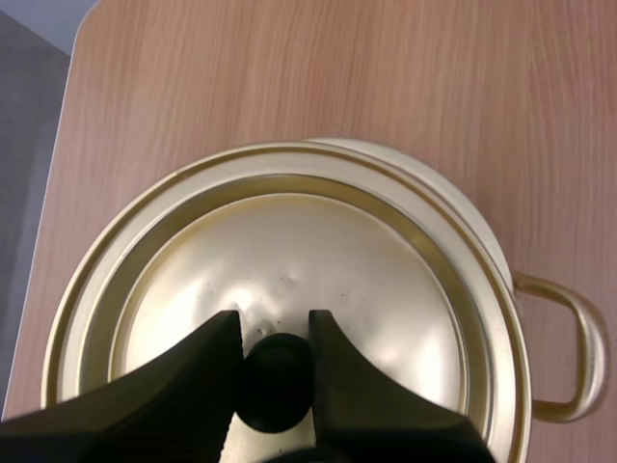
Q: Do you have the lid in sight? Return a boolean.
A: true
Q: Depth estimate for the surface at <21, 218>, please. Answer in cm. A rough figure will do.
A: ~111 cm
